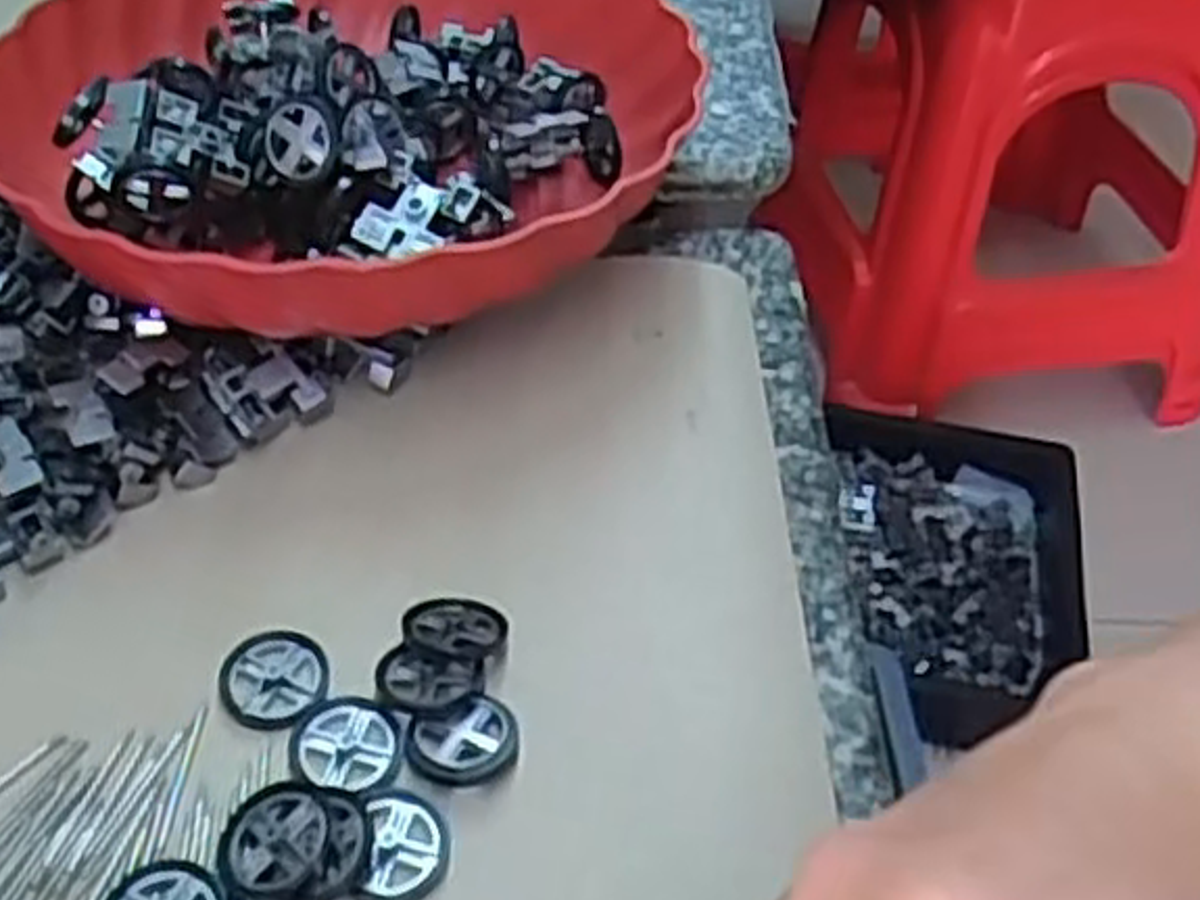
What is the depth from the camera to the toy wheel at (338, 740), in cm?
35.1
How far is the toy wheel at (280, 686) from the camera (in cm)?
36.6
